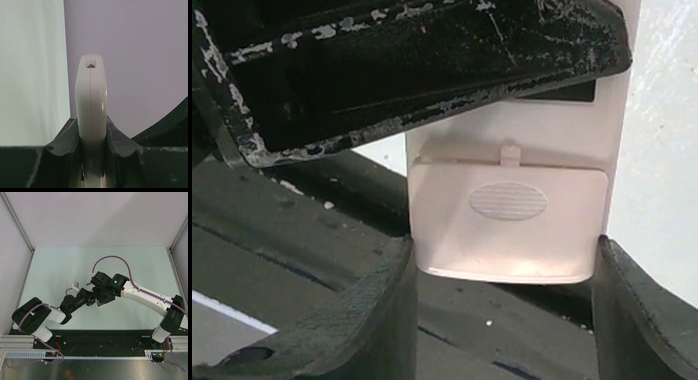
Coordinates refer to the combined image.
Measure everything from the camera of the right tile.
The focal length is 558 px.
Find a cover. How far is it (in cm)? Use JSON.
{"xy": [508, 214], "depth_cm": 14.2}
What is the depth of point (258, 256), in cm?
36.8
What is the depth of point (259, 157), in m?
0.12
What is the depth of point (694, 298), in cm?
34.8
